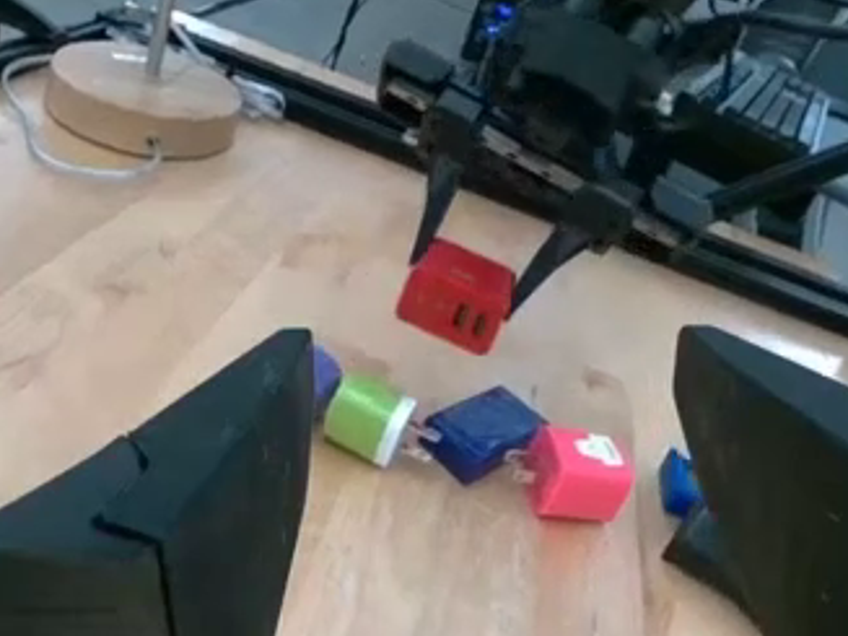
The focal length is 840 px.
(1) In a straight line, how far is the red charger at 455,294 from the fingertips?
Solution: 26.2 centimetres
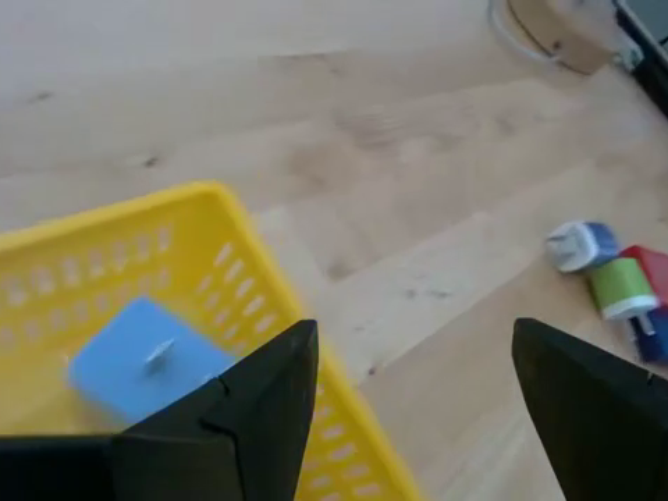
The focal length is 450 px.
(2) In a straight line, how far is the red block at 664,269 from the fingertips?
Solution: 29.0 centimetres
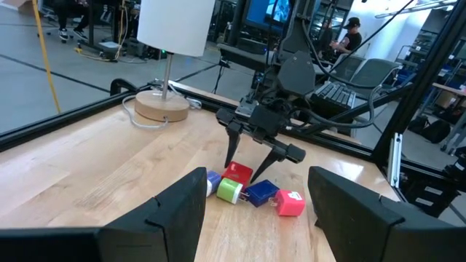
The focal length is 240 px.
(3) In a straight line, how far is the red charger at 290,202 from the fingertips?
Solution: 29.4 centimetres
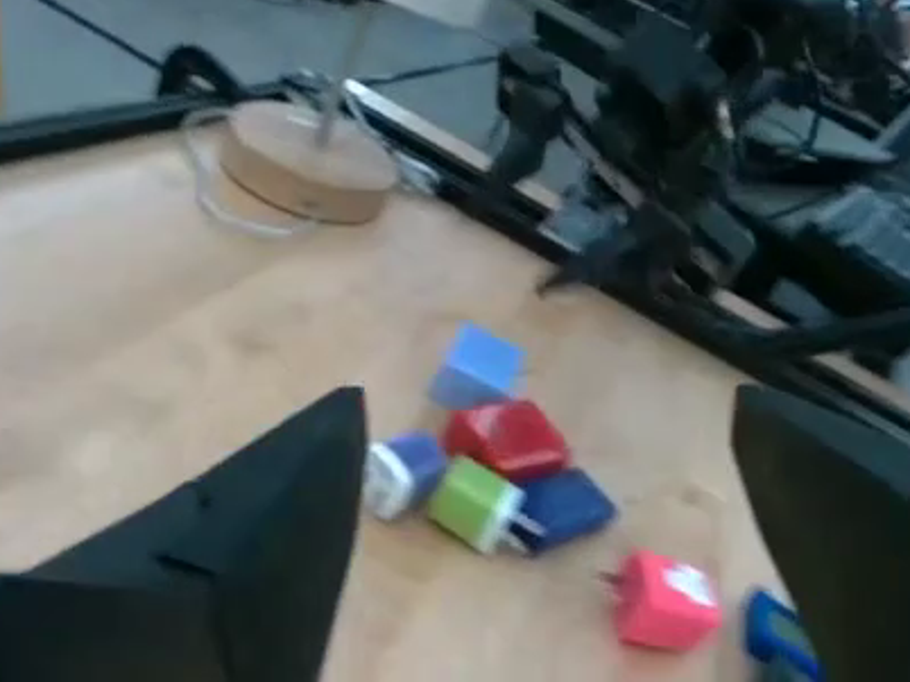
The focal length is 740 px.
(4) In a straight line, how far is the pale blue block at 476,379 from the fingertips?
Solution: 31.3 centimetres
